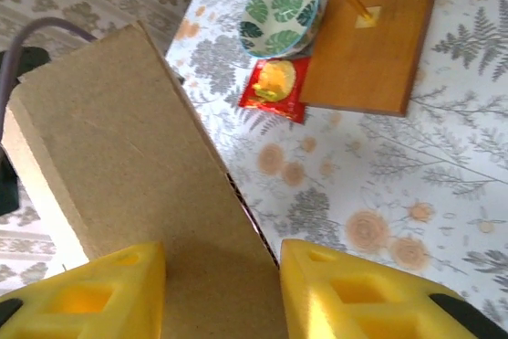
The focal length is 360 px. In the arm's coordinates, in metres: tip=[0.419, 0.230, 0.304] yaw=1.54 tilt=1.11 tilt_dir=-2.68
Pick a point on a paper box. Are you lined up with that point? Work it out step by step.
Paper box: at (125, 150)
Going straight down, the gripper lands at: (223, 257)
Gap right in the image ≈ -0.012 m
Gap up in the image ≈ 0.026 m
Image right, in the arm's axes = (cos(yaw), sin(yaw)) = (cos(1.54), sin(1.54)) = (0.031, 1.000)
Image up, in the arm's axes = (-sin(yaw), cos(yaw)) = (-1.000, 0.031)
Move = gap right * image right + gap up * image up = -0.012 * (0.031, 1.000) + 0.026 * (-1.000, 0.031) = (-0.026, -0.011) m
Goal = tip + move = (0.419, 0.230) + (-0.026, -0.011) = (0.393, 0.219) m
Distance to move = sqrt((-0.026)^2 + (-0.011)^2) = 0.028 m
Lined up (within 0.02 m)? 0.028 >= 0.02, so no
